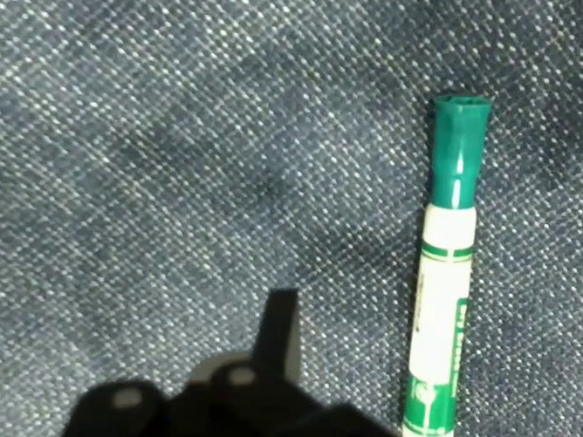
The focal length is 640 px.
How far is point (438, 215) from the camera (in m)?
0.200
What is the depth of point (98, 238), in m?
0.209
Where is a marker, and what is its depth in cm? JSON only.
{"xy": [462, 109], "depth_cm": 18.4}
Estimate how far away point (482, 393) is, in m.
0.243
